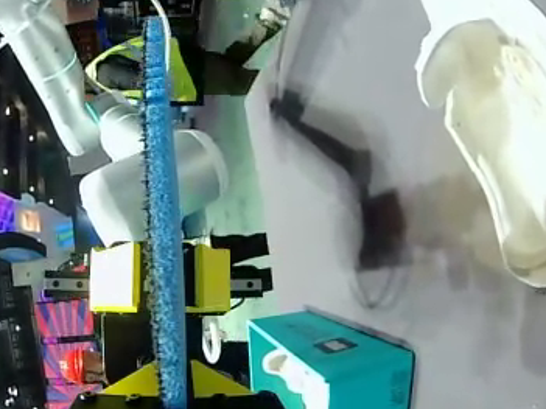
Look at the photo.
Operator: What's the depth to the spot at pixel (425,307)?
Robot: About 38 cm
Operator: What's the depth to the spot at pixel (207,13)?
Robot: About 392 cm
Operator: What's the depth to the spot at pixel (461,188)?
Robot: About 32 cm
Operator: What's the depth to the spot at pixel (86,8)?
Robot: About 403 cm
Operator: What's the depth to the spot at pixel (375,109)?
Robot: About 45 cm
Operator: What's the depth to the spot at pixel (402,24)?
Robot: About 35 cm
